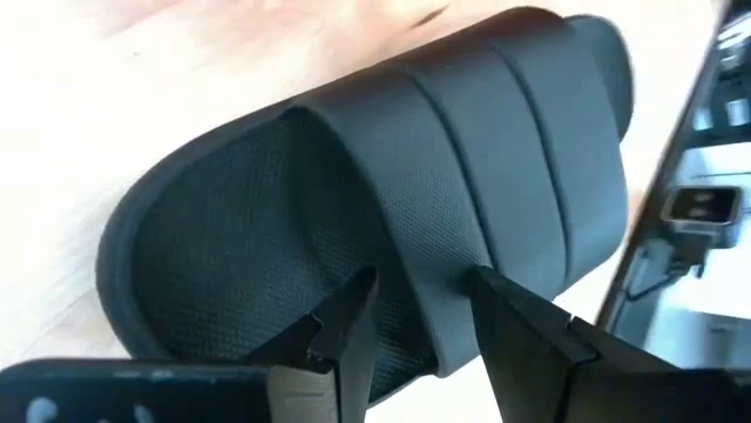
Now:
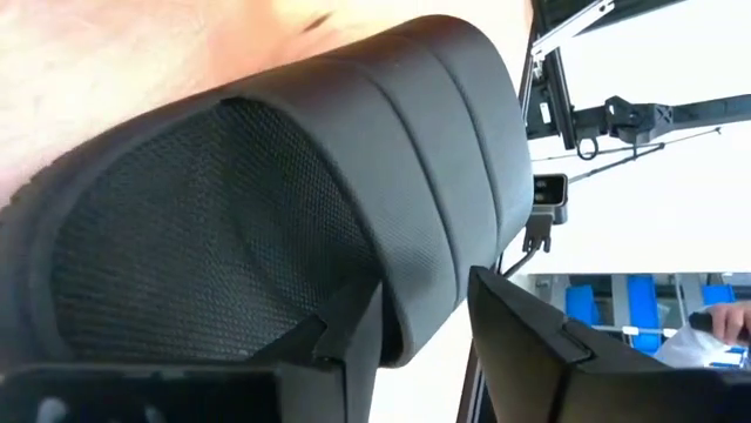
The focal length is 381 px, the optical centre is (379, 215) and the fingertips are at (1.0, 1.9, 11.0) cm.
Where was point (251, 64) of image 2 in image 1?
[361, 57]
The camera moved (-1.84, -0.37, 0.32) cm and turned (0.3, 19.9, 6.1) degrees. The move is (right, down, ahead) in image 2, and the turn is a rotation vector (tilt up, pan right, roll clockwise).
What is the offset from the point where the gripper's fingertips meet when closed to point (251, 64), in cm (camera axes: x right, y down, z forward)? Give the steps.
Same point in image 1: (361, 57)
Lens distortion: small
With the camera's turn undone = (361, 57) rotated by (-0.3, -19.9, -6.1) degrees = (202, 56)
Shift in x = 202 − 251 = -49 px
Pixels from centre = 202 − 379 = -177 px
Depth = (focal length × move right − pixels from centre × move ahead) ÷ shift = (381 × (-1.84) − (-177) × 0.32) ÷ (-49) = (-701.04 − (-56.64)) ÷ (-49) = -644.4 ÷ (-49) = 13.2 cm
Right of the camera = (x − centre x) × depth ÷ focal length = (251 − 379) × 13.2 ÷ 381 = -4.4 cm
Down from the camera = (y − centre y) × depth ÷ focal length = (64 − 215) × 13.2 ÷ 381 = -5.2 cm
Offset = (right, down, depth) − fingertips = (-4.4, -5.2, 13.2) − (1.0, 1.9, 11.0) = (-5.4, -7.1, 2.2) cm
If I closed now, would that point be between the fingertips? no
